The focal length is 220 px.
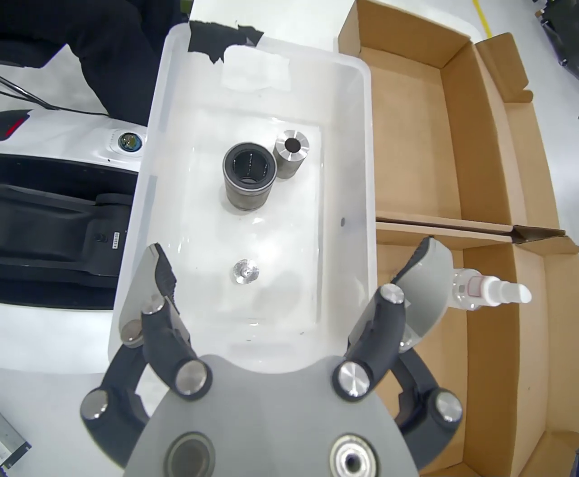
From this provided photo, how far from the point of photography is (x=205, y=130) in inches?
10.79

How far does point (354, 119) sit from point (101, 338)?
58.9cm

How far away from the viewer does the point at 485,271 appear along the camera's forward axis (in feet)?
0.919

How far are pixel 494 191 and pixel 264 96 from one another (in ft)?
1.093

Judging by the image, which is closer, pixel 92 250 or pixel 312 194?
pixel 312 194

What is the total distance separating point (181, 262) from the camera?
9.60 inches

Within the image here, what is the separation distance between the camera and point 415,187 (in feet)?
1.033

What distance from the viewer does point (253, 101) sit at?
0.882ft

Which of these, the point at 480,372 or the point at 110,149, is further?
the point at 110,149

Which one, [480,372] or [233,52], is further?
[480,372]

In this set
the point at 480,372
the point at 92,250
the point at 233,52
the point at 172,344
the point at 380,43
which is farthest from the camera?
the point at 92,250

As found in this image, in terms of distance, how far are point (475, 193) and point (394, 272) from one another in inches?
6.93

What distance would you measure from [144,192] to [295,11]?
0.395 metres

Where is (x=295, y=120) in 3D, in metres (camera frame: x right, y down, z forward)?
(0.015, -0.150, 0.296)

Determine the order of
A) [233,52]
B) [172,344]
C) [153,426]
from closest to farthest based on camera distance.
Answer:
1. [153,426]
2. [172,344]
3. [233,52]

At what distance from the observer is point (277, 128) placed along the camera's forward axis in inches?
11.49

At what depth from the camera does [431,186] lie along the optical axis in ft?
1.052

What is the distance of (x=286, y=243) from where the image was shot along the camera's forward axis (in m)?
0.270

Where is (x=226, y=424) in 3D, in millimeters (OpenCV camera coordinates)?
(-13, 46, 48)

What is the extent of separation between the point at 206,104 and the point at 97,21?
374 millimetres

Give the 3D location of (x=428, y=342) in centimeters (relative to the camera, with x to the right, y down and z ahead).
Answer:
(19.6, 15.4, 28.1)

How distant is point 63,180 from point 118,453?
2.227 ft

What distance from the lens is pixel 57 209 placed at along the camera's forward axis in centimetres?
48.1
